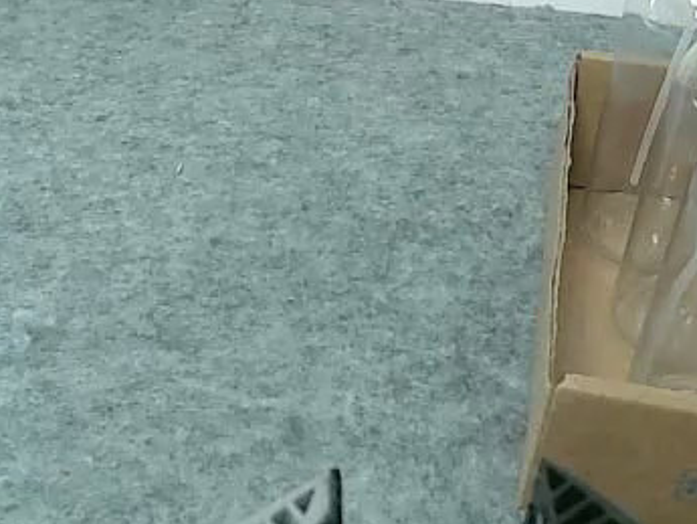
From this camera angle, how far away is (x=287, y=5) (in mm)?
488

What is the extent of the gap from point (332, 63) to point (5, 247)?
17.8 cm

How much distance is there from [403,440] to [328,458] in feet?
0.080

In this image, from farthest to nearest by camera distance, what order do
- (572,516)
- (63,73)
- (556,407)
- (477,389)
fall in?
(63,73) > (477,389) > (556,407) > (572,516)

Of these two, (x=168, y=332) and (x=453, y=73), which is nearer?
(x=168, y=332)

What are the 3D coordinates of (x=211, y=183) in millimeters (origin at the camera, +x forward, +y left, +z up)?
(383, 55, 31)

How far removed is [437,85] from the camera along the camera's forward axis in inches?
17.25

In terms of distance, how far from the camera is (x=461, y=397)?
0.299 metres

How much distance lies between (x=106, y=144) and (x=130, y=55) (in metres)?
0.070

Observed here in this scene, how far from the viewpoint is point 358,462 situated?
278 mm

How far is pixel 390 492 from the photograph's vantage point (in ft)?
0.876

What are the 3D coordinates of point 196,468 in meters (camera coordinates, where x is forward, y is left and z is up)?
(0.278, 0.046, -0.063)

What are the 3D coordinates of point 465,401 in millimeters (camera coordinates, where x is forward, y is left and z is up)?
(297, -39, -46)

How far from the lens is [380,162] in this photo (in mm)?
395

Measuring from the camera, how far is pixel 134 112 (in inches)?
16.54

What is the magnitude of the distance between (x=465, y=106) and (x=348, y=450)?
0.666 ft

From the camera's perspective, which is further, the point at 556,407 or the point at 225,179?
the point at 225,179

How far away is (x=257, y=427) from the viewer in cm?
28.9

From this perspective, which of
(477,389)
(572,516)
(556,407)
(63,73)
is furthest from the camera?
(63,73)

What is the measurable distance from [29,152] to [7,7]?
124 mm

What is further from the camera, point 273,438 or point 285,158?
point 285,158

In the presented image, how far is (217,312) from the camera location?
0.328 m

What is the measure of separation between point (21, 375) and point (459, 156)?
0.197 meters
